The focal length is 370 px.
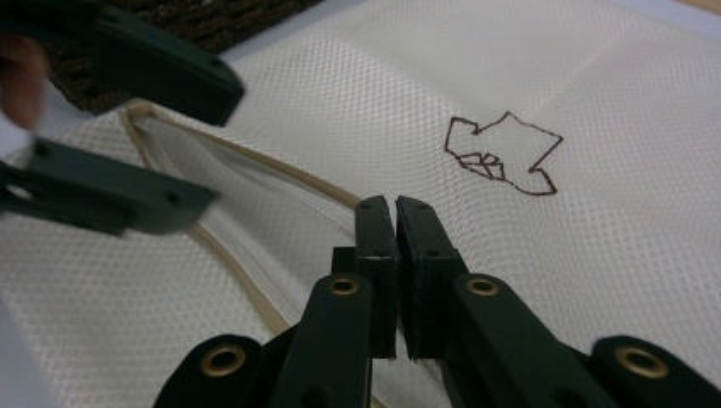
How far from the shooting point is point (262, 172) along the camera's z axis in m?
0.18

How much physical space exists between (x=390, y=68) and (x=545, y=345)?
0.20 m

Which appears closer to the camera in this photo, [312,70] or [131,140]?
[131,140]

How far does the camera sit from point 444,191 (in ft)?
0.56

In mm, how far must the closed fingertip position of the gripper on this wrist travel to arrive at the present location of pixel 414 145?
86

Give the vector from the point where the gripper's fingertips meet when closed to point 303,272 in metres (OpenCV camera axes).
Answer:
(-0.031, 0.021, 0.034)

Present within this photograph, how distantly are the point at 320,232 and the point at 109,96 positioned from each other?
152mm

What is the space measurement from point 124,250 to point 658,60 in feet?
1.03

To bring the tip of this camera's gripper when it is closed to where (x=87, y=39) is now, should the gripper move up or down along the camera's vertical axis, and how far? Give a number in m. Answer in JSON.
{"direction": "up", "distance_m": 0.059}

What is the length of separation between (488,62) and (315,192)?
0.471 feet

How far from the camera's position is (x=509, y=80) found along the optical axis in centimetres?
21.9

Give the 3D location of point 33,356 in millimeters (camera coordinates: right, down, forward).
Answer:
(-121, 57, 137)

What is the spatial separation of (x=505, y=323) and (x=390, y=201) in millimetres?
111

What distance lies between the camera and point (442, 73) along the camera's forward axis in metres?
0.22

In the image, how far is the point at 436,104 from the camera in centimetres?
20.6

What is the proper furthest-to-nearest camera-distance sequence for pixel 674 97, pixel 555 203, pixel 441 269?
pixel 674 97, pixel 555 203, pixel 441 269

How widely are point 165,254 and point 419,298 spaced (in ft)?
0.41

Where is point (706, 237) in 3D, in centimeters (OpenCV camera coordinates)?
(14.7, 1.4, 15.6)

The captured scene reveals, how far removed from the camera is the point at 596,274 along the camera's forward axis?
0.481 feet

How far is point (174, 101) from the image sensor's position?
13.1 centimetres

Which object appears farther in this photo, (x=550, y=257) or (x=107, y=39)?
(x=550, y=257)

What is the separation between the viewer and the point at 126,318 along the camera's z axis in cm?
14.3

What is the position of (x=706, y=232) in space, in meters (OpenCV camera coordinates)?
(0.148, 0.012, 0.157)

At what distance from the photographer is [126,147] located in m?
0.18

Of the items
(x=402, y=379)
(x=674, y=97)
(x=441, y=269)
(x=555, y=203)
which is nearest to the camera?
(x=441, y=269)

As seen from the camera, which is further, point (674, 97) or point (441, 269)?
point (674, 97)

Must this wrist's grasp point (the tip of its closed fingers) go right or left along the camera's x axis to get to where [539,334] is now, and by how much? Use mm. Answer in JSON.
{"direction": "right", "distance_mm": 19}
